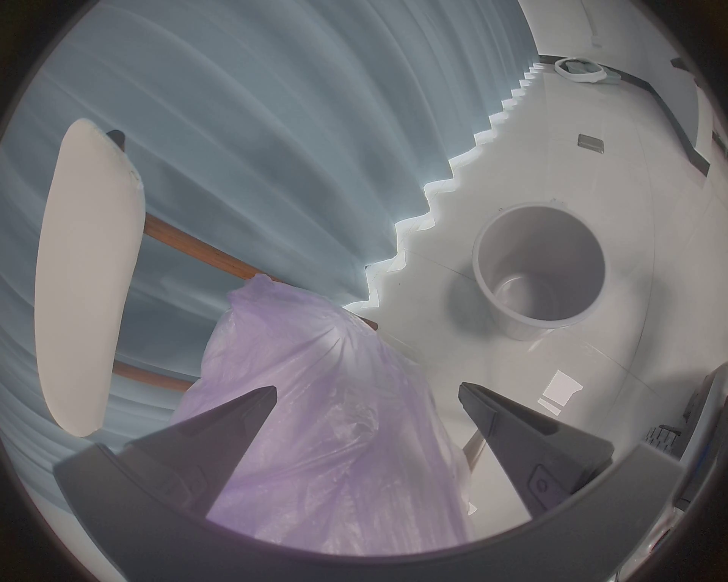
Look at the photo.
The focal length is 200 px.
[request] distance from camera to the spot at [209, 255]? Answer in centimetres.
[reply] 25.9
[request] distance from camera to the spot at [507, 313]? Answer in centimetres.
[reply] 23.3
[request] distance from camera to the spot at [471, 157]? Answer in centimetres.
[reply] 68.9
